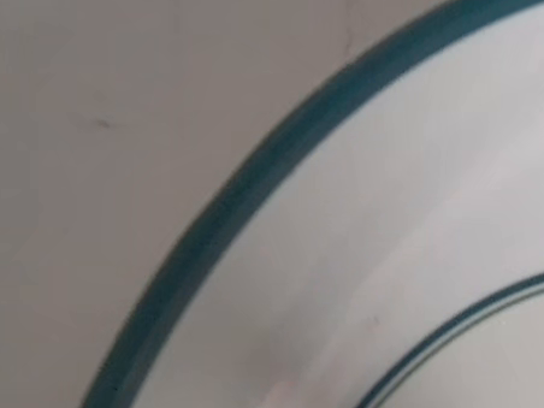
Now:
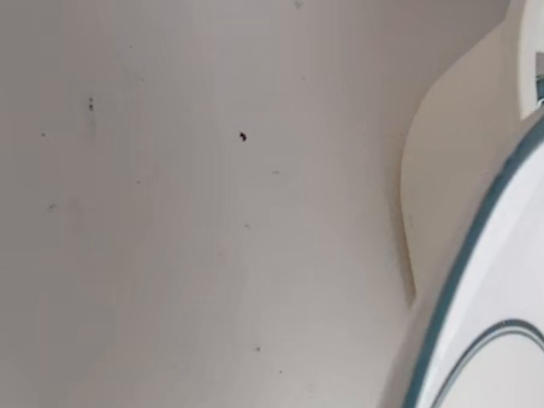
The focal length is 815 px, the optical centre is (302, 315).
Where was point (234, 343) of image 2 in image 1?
out of view
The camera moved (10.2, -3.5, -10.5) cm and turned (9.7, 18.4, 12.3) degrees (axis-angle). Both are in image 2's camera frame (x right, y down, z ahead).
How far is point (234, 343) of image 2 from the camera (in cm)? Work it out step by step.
In image 1: out of view, so can't triangulate
Depth ≈ 29.7 cm
